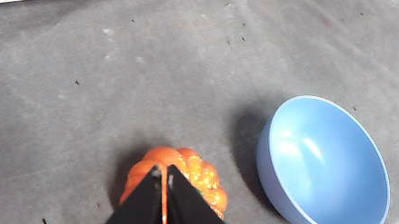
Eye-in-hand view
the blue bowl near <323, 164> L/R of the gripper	right
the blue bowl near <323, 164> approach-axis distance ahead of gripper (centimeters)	27.9
